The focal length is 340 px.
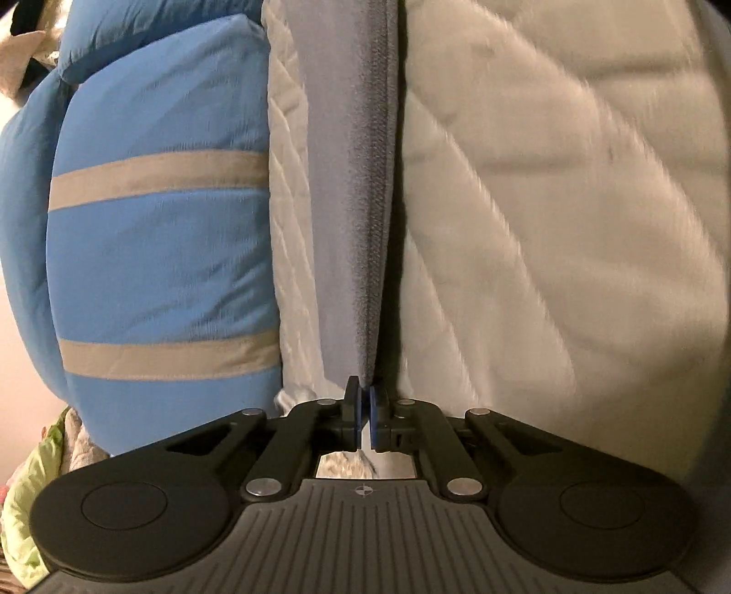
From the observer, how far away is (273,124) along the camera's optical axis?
0.933ft

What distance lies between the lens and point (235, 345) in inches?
14.68

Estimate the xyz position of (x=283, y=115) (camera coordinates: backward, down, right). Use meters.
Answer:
(-0.252, -0.165, -0.068)

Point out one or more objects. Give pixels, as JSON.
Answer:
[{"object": "quilt", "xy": [570, 228]}]

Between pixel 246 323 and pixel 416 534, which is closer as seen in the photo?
pixel 416 534

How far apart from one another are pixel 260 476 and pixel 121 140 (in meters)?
0.41

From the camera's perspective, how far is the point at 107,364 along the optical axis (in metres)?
0.34

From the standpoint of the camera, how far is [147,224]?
312mm

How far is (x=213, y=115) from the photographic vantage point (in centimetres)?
29.9

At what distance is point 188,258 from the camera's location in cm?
33.3

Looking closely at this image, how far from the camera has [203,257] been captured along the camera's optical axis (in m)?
0.34

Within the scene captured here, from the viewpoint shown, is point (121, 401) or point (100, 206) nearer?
point (100, 206)

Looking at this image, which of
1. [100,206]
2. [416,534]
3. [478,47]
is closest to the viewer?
[416,534]

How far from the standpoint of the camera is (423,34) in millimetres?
88

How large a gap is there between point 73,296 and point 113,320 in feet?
0.26

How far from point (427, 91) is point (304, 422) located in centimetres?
11.3

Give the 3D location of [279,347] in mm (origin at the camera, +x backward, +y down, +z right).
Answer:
(-410, 48, -103)

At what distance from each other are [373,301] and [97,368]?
41.0cm
